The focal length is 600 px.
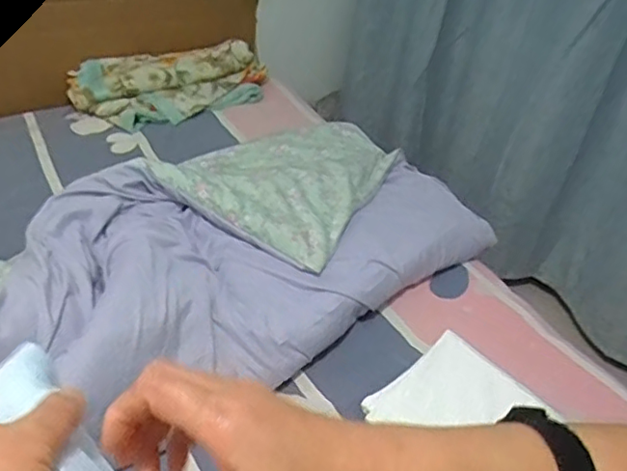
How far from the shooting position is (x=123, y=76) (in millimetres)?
1625

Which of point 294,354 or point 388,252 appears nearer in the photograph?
point 294,354

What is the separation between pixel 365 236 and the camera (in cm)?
116.2

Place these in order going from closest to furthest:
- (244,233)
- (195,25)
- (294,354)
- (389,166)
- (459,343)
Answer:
1. (459,343)
2. (294,354)
3. (244,233)
4. (389,166)
5. (195,25)

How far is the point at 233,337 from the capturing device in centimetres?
100.0

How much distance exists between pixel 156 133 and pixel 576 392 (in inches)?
45.66

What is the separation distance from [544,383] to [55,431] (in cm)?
107.7

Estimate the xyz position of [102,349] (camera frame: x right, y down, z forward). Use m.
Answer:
(-0.303, 0.164, 0.863)

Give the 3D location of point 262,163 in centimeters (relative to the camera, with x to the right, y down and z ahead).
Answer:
(-11.6, -16.5, 137.3)

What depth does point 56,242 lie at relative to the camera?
1041 mm

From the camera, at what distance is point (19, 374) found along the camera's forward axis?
307mm

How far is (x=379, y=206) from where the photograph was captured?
126.3 cm

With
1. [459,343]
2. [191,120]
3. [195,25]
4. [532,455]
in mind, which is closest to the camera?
[532,455]

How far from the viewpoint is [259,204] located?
47.97 inches

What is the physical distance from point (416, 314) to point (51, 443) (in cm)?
99.7

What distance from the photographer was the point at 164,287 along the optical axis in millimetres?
949

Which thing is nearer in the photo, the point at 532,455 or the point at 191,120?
the point at 532,455

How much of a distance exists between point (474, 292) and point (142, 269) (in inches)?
26.88

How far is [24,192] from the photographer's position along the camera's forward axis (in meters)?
1.38

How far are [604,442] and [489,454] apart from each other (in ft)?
0.23

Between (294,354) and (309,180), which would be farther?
(309,180)

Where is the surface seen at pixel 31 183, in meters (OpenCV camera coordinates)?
(-0.662, -0.121, 1.407)

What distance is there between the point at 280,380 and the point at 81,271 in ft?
1.27
